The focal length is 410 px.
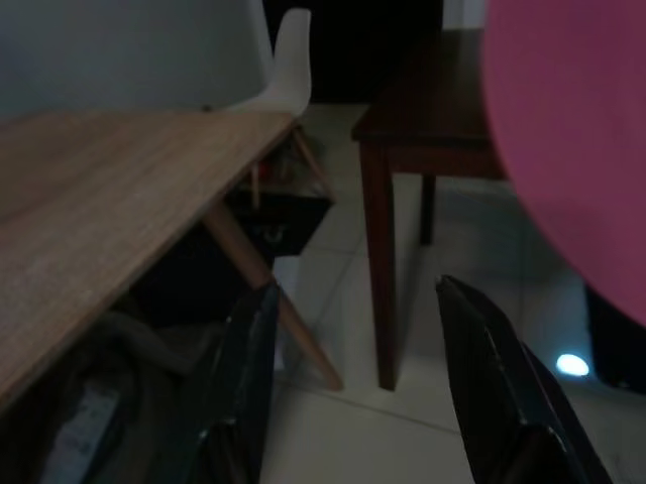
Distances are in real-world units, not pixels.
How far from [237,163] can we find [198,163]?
5.8 centimetres

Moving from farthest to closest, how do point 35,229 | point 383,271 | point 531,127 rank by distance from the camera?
1. point 383,271
2. point 35,229
3. point 531,127

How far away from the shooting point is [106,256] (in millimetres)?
425

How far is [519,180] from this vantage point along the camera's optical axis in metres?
0.12

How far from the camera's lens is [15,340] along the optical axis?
35.1cm

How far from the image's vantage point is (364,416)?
970 mm

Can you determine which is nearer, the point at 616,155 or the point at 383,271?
the point at 616,155

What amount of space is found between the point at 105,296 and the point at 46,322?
52 millimetres

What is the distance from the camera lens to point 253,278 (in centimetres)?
61.8

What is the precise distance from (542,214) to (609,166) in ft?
0.12

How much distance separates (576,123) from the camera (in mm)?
133

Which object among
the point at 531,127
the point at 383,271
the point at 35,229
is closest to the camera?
the point at 531,127

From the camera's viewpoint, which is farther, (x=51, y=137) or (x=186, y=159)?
(x=51, y=137)

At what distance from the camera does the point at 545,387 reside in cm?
7.2

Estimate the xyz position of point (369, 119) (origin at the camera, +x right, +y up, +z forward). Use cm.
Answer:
(6.4, 17.8, 61.7)

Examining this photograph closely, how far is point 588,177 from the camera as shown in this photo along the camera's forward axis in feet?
0.42

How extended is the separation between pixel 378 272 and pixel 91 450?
0.60m

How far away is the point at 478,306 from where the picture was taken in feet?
0.29

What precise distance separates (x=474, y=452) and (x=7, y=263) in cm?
52.3

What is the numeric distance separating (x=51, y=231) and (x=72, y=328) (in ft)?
0.62

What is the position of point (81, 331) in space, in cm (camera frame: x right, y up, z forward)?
(-21.4, -8.1, 35.7)

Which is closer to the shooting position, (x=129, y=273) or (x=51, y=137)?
(x=129, y=273)

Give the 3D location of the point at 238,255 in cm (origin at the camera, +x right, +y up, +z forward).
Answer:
(-12.3, -2.4, 57.4)
